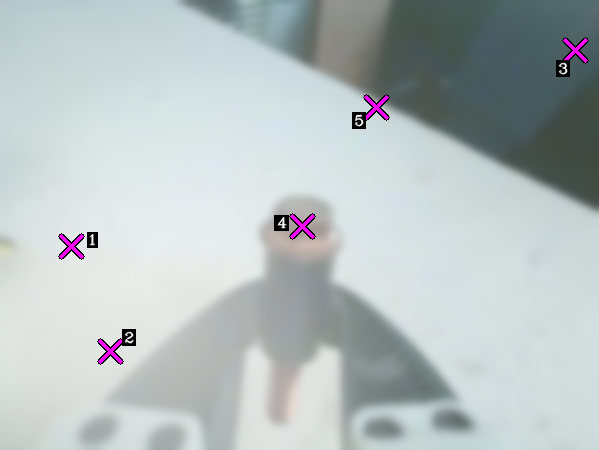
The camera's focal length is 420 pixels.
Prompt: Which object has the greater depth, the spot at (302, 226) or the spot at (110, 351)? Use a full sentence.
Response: Between the spot at (302, 226) and the spot at (110, 351), the more distant from the lens is the spot at (110, 351).

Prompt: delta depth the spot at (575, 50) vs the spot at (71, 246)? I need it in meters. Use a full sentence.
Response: Depth-wise, the spot at (575, 50) exceeds the spot at (71, 246) by 0.171 metres.

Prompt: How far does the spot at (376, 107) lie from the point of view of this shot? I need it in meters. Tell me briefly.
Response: The camera depth at the spot at (376, 107) is 0.491 metres.

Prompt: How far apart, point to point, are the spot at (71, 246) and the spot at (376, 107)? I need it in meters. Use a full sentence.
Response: Measured in 3D, the distance from the spot at (71, 246) to the spot at (376, 107) is 0.356 metres.

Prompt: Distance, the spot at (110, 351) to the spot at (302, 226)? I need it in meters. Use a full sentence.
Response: In the real scene, the spot at (110, 351) and the spot at (302, 226) are separated by 0.169 metres, point to point.

